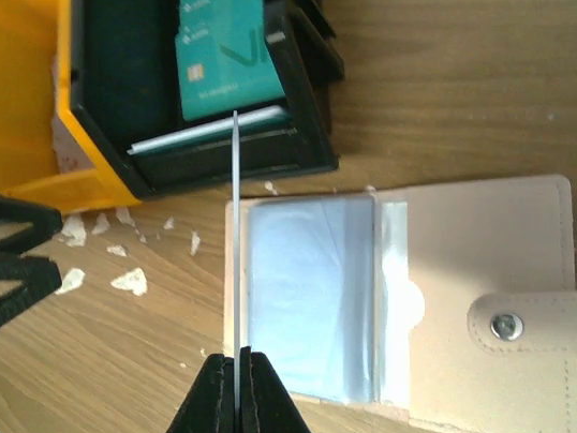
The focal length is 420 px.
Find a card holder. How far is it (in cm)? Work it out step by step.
Position in the image: (473, 256)
Edges: (435, 430), (496, 180)
Size in the image = √((496 − 435)² + (430 − 180)²) = 257 px
Physical size ≈ 10.8 cm
Distance = focal length × physical size ÷ size in the image = 420 × 10.8 ÷ 257 = 17.6 cm
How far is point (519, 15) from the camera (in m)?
0.178
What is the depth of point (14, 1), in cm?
31.0
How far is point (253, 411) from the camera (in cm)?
6.8
